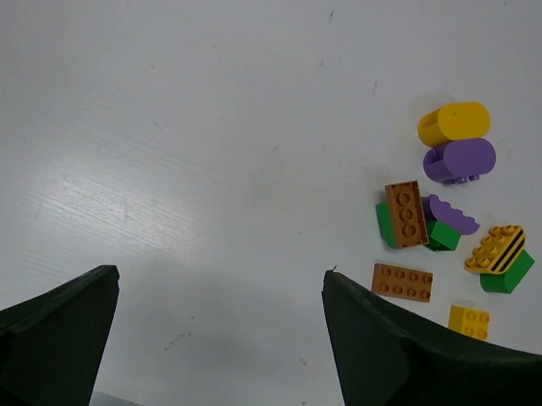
Prompt: After a horizontal flip of the picture, which one should I tell a viewer is the rightmost, the green brick at (504, 284) or the orange-brown lego at (394, 282)?
Response: the orange-brown lego

Prompt: Which way do you tap the orange-brown lego at (394, 282), left or right in this view, to close the gap between it and the green brick at (504, 284)?
Response: right

